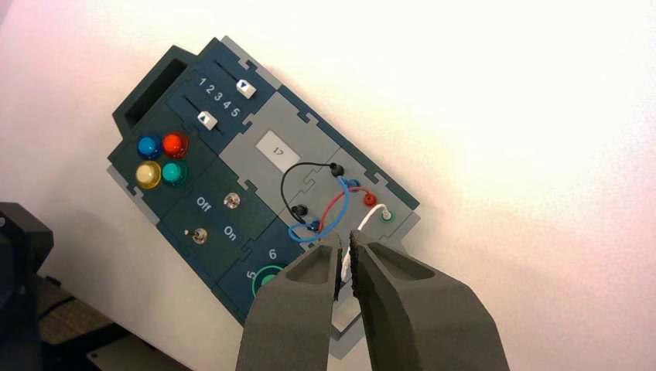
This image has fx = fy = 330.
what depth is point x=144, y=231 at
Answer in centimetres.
46.5 centimetres
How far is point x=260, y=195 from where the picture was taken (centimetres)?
35.5 centimetres
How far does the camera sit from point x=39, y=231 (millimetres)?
397 millimetres
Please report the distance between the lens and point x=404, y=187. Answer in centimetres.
38.0 centimetres
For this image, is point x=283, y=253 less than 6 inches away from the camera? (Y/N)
N
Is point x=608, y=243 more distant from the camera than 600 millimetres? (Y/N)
N
